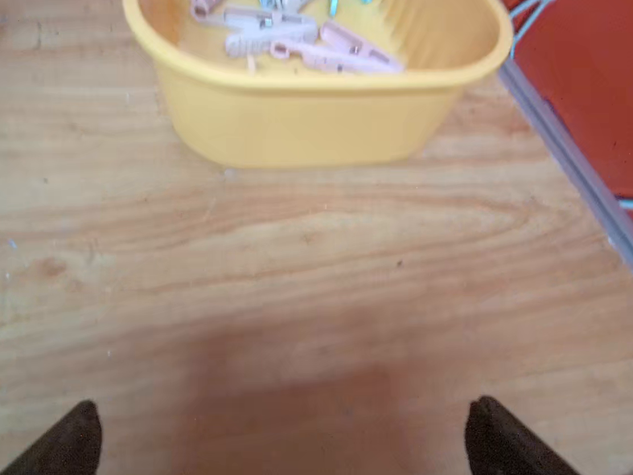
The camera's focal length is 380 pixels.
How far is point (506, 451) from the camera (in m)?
0.08
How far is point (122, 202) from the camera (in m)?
0.17
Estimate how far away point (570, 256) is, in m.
0.19
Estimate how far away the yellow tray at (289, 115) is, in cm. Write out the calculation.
True size ~ 16.0 cm
Opposite edges: (126, 17), (508, 17)
Apparent size = 508 - 126 = 382 px
Distance from the camera = focal length * true size / apparent size = 380 * 16.0 / 382 = 15.9 cm
